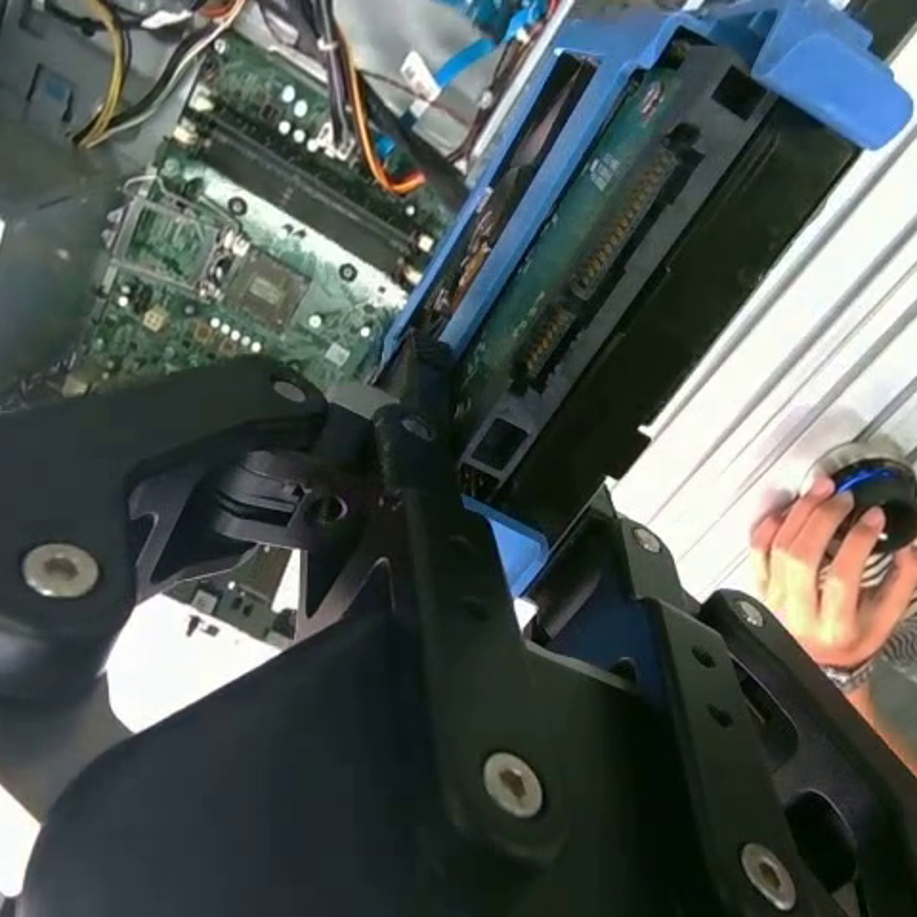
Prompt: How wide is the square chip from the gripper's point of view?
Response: 1.6 inches wide.

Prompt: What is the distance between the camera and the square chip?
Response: That's 18.6 inches.

